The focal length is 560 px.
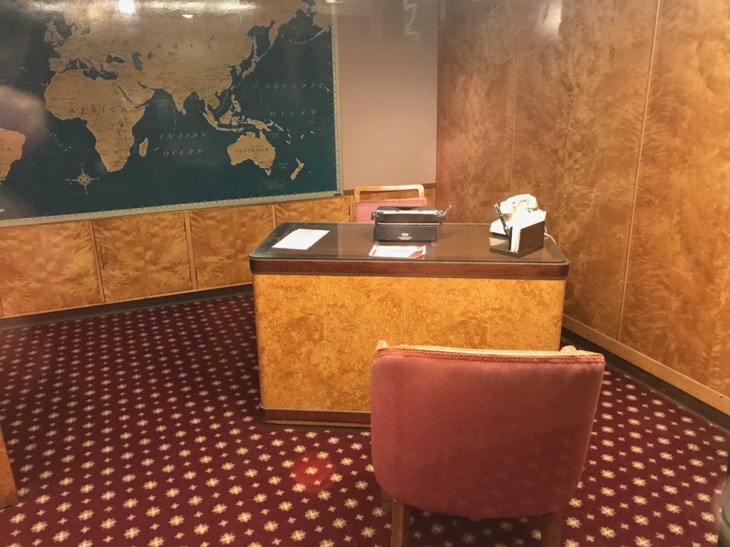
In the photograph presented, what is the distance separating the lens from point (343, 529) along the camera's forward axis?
2.15m

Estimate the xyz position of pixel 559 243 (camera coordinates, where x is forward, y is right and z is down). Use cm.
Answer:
(375, 131, -20)

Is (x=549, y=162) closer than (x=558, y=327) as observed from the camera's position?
No

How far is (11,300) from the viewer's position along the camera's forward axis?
13.7ft

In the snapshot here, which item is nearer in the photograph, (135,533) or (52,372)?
(135,533)

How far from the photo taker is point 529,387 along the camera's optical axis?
1.41m

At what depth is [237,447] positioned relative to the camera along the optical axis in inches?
106

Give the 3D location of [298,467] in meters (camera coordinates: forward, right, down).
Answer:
(2.52, -0.30, 0.88)

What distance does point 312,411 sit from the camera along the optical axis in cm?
279

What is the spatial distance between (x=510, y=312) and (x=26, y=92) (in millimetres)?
3662

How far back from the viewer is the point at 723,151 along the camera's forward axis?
256 cm

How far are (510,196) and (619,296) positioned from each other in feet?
4.05

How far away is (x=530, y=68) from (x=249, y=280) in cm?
281

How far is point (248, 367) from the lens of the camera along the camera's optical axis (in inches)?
138

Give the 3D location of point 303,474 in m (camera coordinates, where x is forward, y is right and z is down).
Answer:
(2.47, -0.27, 0.90)

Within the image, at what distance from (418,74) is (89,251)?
320 cm

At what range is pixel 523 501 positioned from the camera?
1.58 metres

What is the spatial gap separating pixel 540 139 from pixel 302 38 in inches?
83.3

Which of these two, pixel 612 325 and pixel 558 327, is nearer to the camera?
pixel 558 327

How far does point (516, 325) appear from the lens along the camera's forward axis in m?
2.52

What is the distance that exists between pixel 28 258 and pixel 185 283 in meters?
1.14

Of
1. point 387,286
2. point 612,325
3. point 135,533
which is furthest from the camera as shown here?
point 612,325

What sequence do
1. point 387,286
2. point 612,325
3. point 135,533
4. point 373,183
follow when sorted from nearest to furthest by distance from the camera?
1. point 135,533
2. point 387,286
3. point 612,325
4. point 373,183
